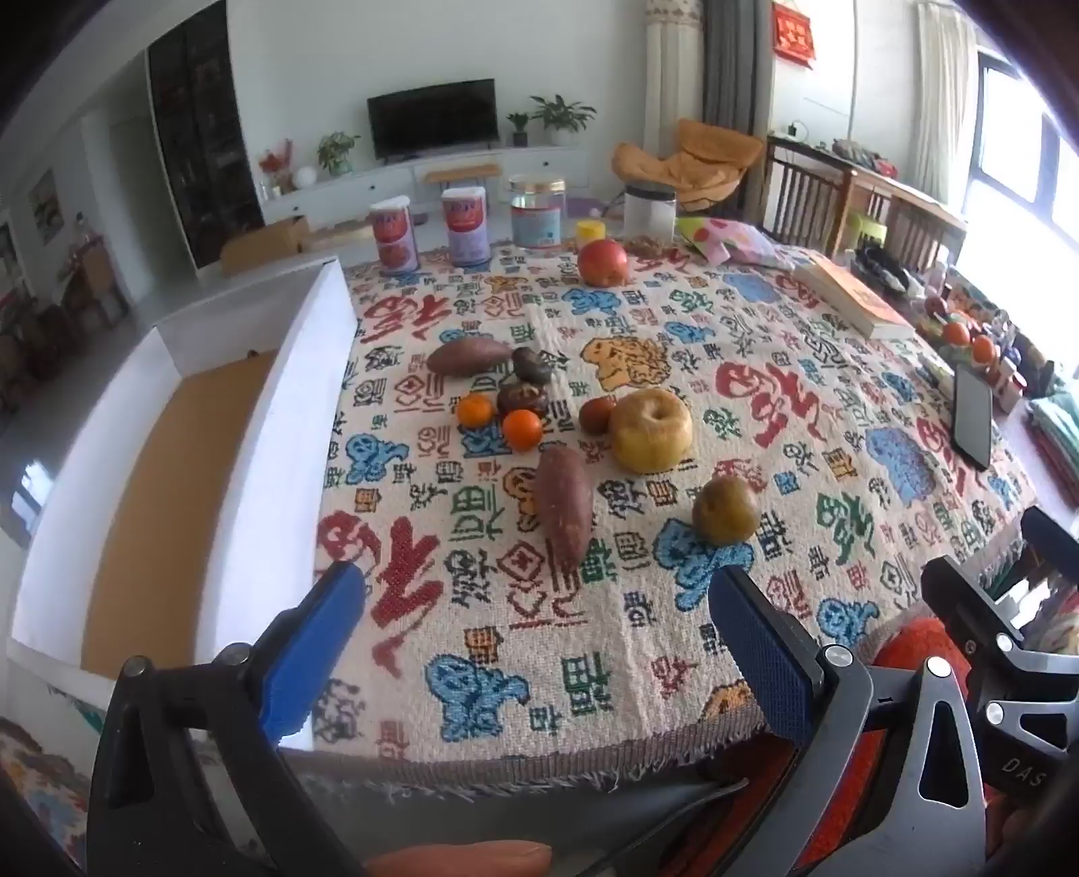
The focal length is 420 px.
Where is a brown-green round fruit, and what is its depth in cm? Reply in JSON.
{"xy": [725, 510], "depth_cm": 24.8}
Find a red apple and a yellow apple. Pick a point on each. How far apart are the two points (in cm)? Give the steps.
Red apple: at (601, 263), depth ≈ 49.3 cm
Yellow apple: at (649, 430), depth ≈ 28.3 cm
Gap across the image ≈ 22.4 cm
Depth gap = 49.3 − 28.3 = 21.0 cm
Total distance = √(gap across the image² + depth gap²) = √(22.4² + 21.0²) = 30.7 cm
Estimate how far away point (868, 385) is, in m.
0.387
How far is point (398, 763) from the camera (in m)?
0.181
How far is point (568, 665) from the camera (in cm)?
22.4
